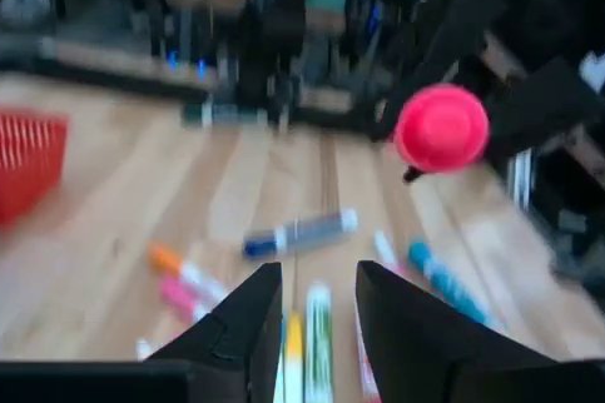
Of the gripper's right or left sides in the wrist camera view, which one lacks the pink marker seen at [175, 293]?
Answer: right
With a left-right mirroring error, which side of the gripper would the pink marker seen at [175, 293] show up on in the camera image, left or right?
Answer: right
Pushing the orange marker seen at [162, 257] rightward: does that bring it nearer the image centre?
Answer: yes
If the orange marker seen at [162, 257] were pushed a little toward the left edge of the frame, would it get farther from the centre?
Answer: yes
